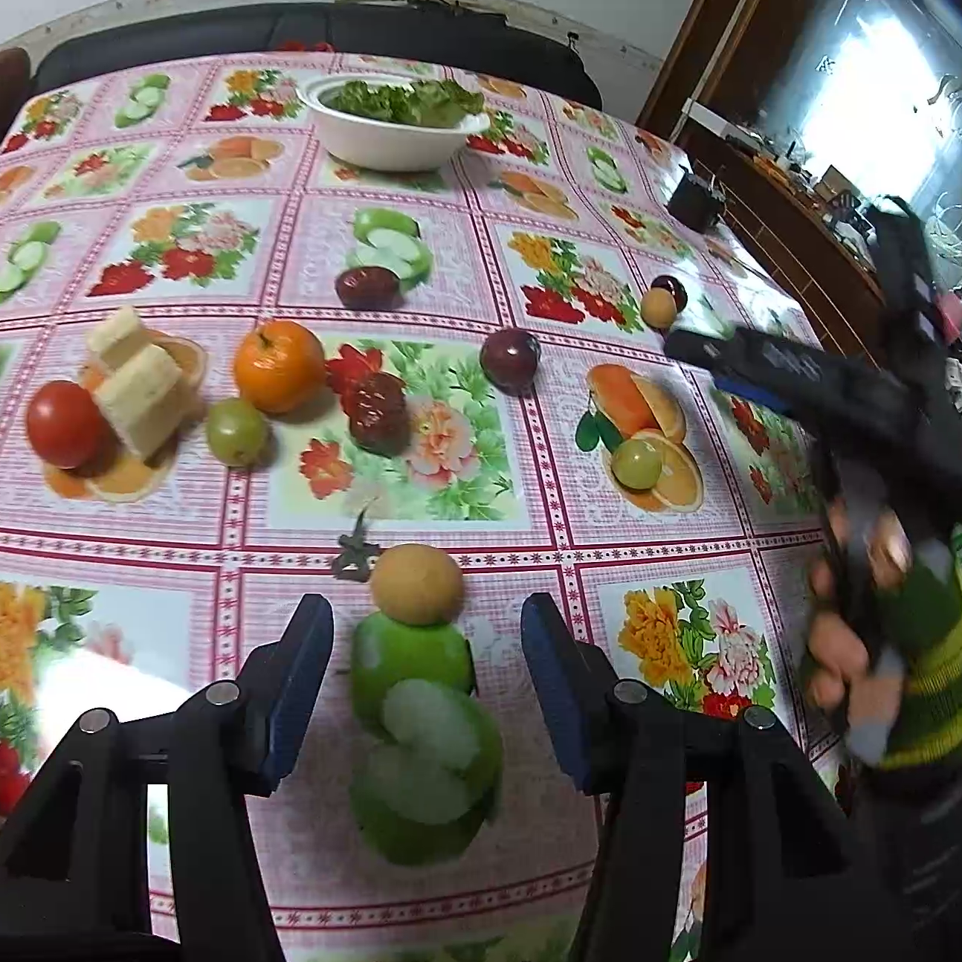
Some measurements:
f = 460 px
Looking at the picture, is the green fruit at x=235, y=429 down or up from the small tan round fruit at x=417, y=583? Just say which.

up

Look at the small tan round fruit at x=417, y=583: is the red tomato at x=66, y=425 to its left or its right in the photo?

left

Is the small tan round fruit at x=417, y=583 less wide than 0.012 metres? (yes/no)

no

